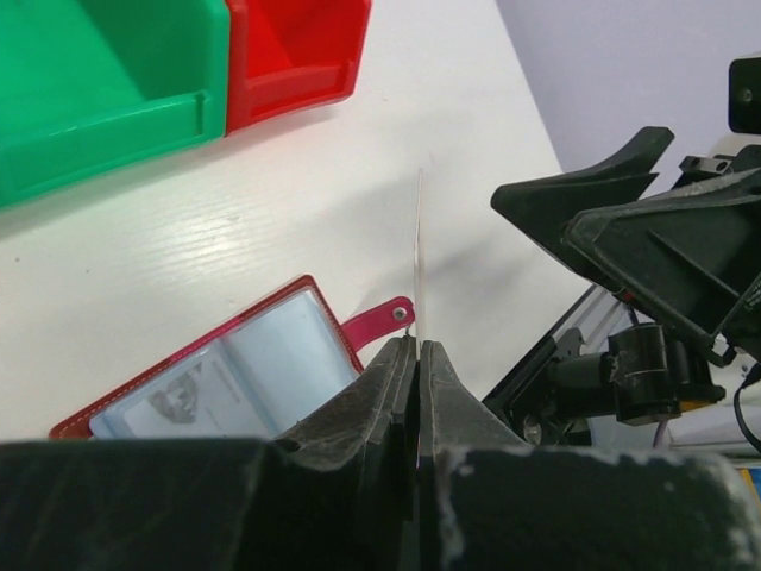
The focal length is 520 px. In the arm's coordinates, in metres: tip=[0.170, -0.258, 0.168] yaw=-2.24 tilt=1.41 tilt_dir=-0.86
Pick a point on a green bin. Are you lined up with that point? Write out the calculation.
Green bin: at (77, 83)
Going straight down, the gripper lands at: (182, 415)
Gap right in the image ≈ -0.082 m
Gap up in the image ≈ 0.148 m
Image right, in the arm's axes = (cos(yaw), sin(yaw)) = (cos(-2.24), sin(-2.24)) = (-0.620, -0.784)
Image up, in the arm's axes = (-sin(yaw), cos(yaw)) = (0.784, -0.620)
Move = gap right · image right + gap up · image up = -0.082 · (-0.620, -0.784) + 0.148 · (0.784, -0.620) = (0.167, -0.027) m
Goal = tip + move = (0.170, -0.258) + (0.167, -0.027) = (0.337, -0.285) m
Distance to move = √(0.167² + (-0.027)²) = 0.169 m
Lined up (within 0.02 m)? 0.169 ≥ 0.02, so no
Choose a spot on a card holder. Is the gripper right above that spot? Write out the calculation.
Card holder: at (252, 377)
Going straight down, the gripper lands at: (182, 415)
Gap right in the image ≈ 0.034 m
Gap up in the image ≈ 0.025 m
Image right, in the arm's axes = (cos(yaw), sin(yaw)) = (cos(-2.24), sin(-2.24)) = (-0.620, -0.784)
Image up, in the arm's axes = (-sin(yaw), cos(yaw)) = (0.784, -0.620)
Move = gap right · image right + gap up · image up = 0.034 · (-0.620, -0.784) + 0.025 · (0.784, -0.620) = (-0.001, -0.042) m
Goal = tip + move = (0.170, -0.258) + (-0.001, -0.042) = (0.169, -0.300) m
Distance to move = √((-0.001)² + (-0.042)²) = 0.042 m
Lined up (within 0.02 m)? 0.042 ≥ 0.02, so no
